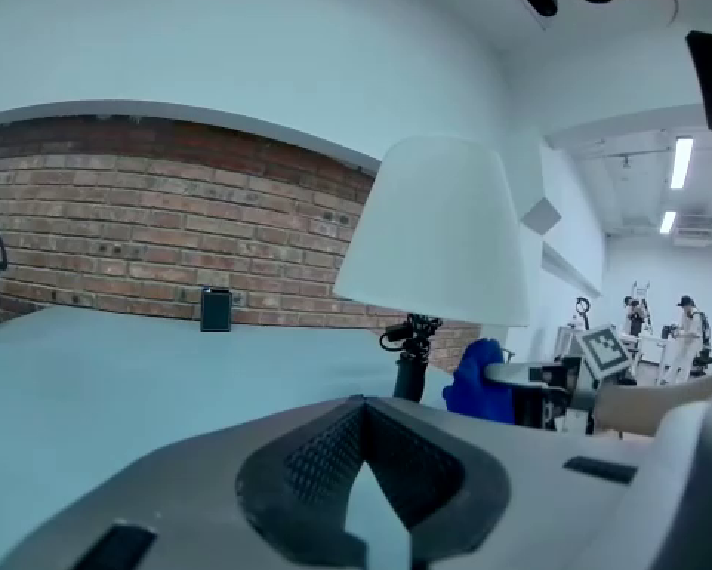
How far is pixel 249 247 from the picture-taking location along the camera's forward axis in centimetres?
75.4

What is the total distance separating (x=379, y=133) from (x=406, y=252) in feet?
2.800

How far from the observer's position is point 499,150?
1.195 meters

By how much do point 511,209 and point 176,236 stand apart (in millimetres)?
892

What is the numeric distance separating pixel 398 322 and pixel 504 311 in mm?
944

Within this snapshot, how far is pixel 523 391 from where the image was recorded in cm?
22.7

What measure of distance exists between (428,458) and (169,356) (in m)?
0.584

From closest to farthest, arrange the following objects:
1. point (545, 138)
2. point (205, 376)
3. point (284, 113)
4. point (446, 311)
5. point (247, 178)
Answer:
1. point (446, 311)
2. point (205, 376)
3. point (284, 113)
4. point (247, 178)
5. point (545, 138)

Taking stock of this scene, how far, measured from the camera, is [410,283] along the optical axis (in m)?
0.163

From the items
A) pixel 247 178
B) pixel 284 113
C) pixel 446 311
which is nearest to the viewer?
pixel 446 311

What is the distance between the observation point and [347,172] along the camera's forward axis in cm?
89.2

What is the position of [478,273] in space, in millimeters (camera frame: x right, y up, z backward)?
(93, 9, -155)

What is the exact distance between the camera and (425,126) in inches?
35.28

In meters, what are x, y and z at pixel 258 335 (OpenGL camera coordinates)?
(-0.316, -0.163, -0.683)

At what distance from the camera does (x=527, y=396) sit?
0.738 feet

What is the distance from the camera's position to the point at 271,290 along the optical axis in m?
0.802

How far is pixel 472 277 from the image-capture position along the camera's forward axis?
0.507 feet

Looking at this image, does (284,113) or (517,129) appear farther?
(517,129)

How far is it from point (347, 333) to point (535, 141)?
1.702m

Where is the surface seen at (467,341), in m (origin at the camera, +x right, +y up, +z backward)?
(0.733, -0.375, -1.360)

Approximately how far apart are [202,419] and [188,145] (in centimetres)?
86.2

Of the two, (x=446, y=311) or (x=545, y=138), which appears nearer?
(x=446, y=311)

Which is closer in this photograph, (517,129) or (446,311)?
(446,311)
